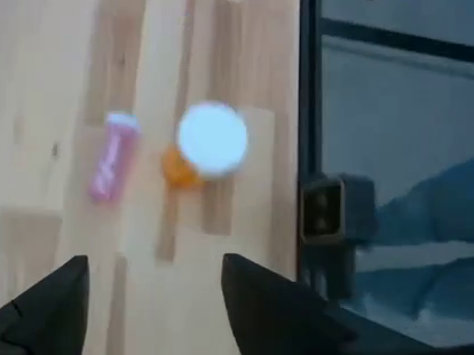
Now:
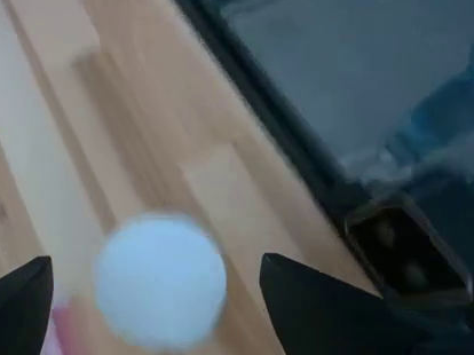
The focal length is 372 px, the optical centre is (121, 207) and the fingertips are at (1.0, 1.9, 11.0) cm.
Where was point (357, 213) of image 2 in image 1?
[314, 184]
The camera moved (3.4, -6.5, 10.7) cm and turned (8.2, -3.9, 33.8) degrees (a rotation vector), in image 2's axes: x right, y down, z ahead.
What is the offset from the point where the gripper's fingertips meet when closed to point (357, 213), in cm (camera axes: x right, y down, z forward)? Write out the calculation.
Match in image 1: (314, 184)
Lens distortion: small
With the camera's turn undone = (314, 184) rotated by (-8.2, 3.9, -33.8) degrees = (310, 122)
Parallax in y = 122 - 213 = -91 px
Pixels from centre = 122 - 207 = -85 px
Depth = (focal length * move down - pixels from centre * move ahead) / parallax = (372 * (-6.5) - (-85) * 10.7) / (-91) = (-2418 - (-909.5)) / (-91) = -1508.5 / (-91) = 16.6 cm
Right of the camera = (x - centre x) * depth / focal length = (357 - 121) * 16.6 / 372 = 10.5 cm
Down from the camera = (y - centre y) * depth / focal length = (213 - 207) * 16.6 / 372 = 0.3 cm
From the fingertips = (right, down, depth) - fingertips = (10.5, 0.3, 16.6) - (1.0, 1.9, 11.0) = (9.5, -1.6, 5.6) cm
Would the fingertips close on that exact spot? no
